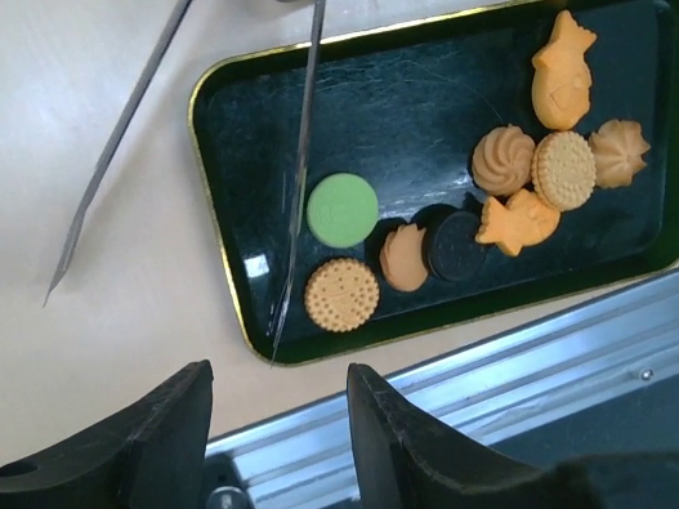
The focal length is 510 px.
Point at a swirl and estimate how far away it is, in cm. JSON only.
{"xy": [503, 156], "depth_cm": 30.5}
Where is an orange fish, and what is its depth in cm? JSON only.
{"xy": [561, 72], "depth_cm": 29.1}
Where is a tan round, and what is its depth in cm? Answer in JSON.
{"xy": [342, 294], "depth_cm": 31.9}
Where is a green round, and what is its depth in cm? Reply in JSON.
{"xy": [344, 209], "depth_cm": 30.5}
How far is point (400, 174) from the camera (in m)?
0.312
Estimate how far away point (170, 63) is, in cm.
27.4
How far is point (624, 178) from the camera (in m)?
0.324
